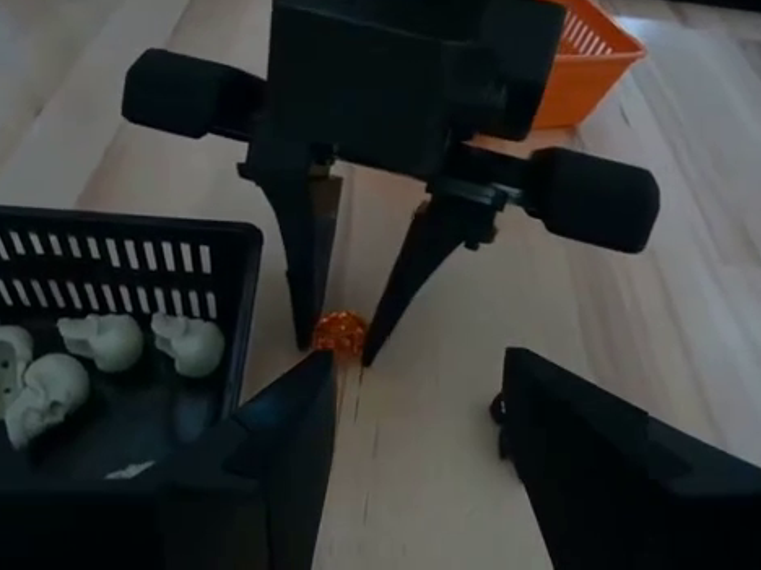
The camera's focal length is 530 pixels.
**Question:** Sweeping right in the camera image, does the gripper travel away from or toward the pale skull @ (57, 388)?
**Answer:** Away from.

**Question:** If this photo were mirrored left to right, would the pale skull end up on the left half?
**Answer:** No.

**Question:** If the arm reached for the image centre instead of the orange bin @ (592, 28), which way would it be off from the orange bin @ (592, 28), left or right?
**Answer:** Left.

